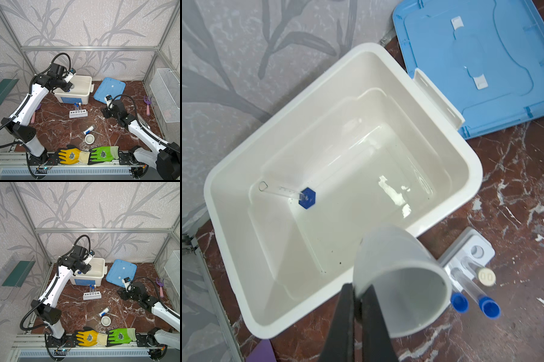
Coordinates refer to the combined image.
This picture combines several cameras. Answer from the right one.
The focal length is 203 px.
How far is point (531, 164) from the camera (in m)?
0.349
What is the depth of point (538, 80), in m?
0.365
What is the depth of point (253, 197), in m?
0.368
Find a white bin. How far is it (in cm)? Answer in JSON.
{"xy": [476, 166], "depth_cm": 21.2}
